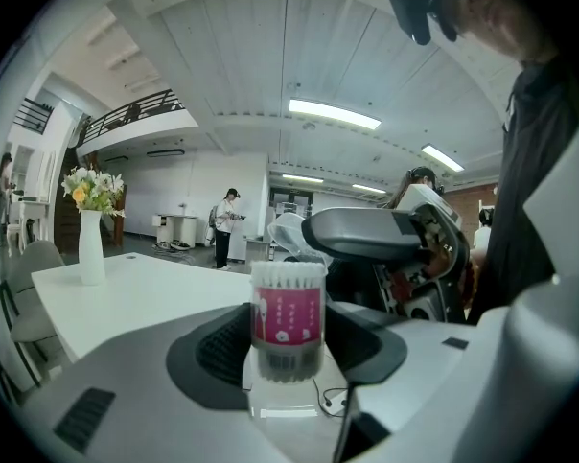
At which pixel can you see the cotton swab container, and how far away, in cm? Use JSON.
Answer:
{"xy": [288, 315], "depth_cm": 7.2}

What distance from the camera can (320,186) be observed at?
5.078m

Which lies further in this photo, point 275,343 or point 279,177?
point 279,177

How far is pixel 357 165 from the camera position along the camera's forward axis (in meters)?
3.511

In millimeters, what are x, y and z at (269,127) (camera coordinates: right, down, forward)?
(-329, -1813, 2183)

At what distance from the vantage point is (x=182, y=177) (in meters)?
3.095

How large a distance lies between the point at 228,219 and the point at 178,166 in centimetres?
229.8

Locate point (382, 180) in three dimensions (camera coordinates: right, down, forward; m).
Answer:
(3.012, -1.659, 4.150)

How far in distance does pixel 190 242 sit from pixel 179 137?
249.4 cm

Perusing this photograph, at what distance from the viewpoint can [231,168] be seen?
3253 millimetres

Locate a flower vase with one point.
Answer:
(91, 238)

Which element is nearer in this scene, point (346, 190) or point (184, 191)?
point (184, 191)

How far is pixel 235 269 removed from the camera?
9.227 feet

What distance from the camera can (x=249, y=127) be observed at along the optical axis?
2.262 meters

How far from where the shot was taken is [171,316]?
256mm

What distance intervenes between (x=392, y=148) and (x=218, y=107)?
3.317m

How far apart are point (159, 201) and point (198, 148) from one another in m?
1.767

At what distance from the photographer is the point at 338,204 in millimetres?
5440
